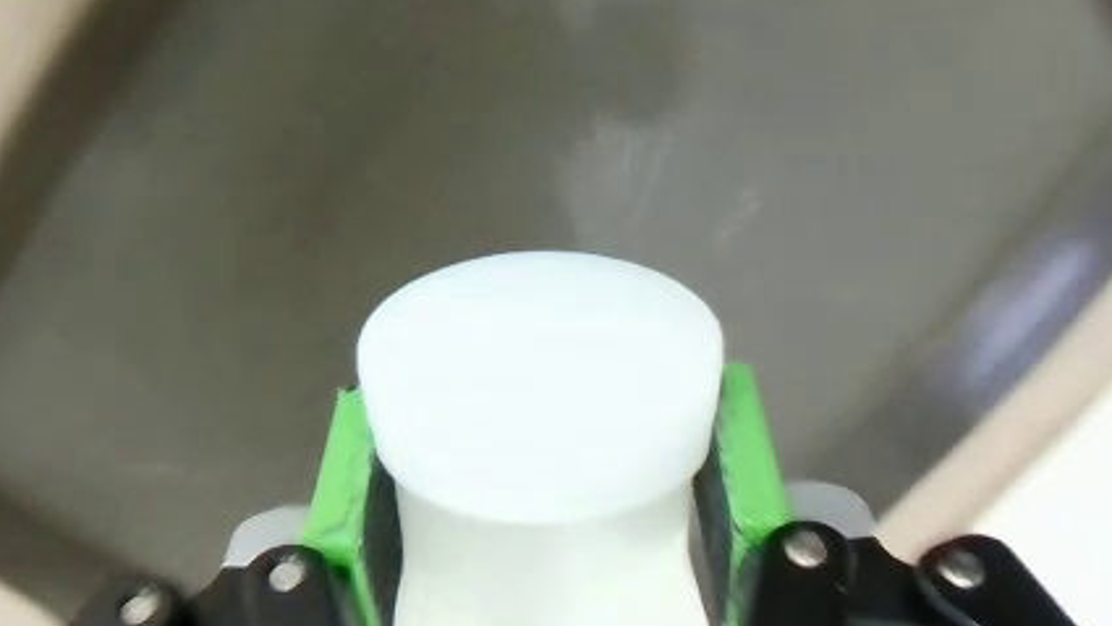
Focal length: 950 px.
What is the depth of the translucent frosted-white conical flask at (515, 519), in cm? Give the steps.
Actual span ≈ 3.9 cm
Edges: (401, 519), (689, 519)
Span in the image = 689 - 401 = 288 px
Distance from the camera = focal length * actual span / span in the image = 950 * 3.9 / 288 = 12.9 cm
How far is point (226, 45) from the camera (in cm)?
24.6
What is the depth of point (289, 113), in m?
0.253
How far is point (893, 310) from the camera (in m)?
0.272
